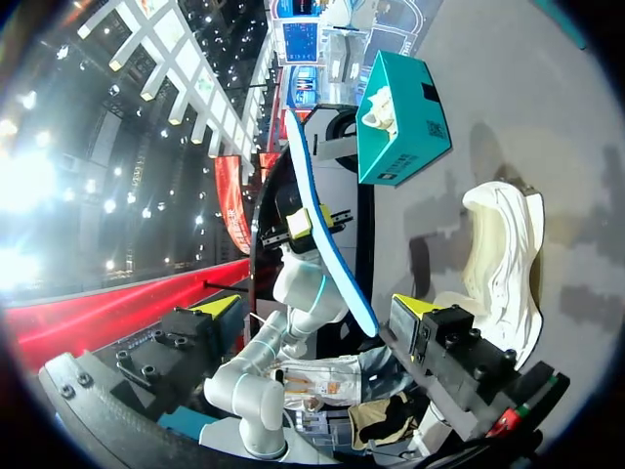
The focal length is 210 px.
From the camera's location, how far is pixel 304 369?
1144 millimetres

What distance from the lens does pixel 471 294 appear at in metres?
0.202

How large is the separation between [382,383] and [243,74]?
9509 millimetres

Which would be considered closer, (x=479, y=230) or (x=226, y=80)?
(x=479, y=230)

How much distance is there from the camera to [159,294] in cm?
400.3

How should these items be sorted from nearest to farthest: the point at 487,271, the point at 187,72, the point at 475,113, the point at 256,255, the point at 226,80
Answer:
the point at 487,271
the point at 475,113
the point at 256,255
the point at 187,72
the point at 226,80

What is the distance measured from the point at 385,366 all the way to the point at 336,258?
137.5cm

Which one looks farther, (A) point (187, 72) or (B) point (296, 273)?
(A) point (187, 72)

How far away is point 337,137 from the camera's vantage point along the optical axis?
282.8 cm

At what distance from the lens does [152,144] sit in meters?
3.964

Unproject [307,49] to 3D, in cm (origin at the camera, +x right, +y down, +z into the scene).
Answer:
(-24.2, -558.9, 480.6)

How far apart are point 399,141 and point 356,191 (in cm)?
240.9

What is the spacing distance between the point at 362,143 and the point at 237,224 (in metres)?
6.070

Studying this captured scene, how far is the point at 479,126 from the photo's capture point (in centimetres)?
26.3

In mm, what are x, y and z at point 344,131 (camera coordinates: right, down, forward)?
(439, -1406, 2847)

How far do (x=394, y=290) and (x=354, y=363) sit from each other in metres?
0.821

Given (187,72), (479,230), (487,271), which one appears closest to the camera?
(487,271)

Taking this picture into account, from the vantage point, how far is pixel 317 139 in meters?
2.767

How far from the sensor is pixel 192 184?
561.2cm

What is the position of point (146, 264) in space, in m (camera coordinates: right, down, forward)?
(-4.331, 0.994, 3.987)

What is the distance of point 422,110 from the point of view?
370mm

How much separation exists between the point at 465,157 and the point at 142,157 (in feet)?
19.812

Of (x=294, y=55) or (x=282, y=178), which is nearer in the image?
(x=282, y=178)
